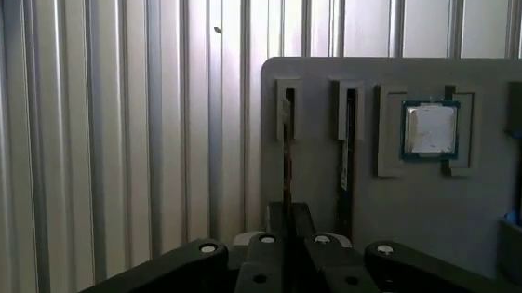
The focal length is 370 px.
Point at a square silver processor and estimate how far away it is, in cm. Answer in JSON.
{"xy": [431, 123], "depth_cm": 22.5}
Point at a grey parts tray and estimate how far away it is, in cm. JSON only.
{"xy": [431, 204], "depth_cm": 24.1}
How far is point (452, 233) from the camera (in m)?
0.244
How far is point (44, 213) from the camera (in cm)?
24.7
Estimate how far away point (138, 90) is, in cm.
24.0
